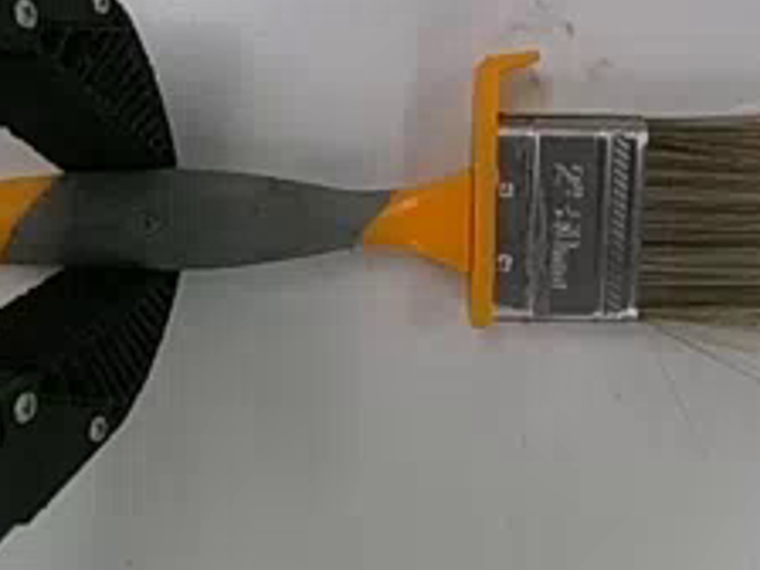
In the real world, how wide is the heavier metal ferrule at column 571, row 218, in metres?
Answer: My estimate is 0.032 m.
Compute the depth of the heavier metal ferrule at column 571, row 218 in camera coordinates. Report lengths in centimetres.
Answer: About 17.0 cm.
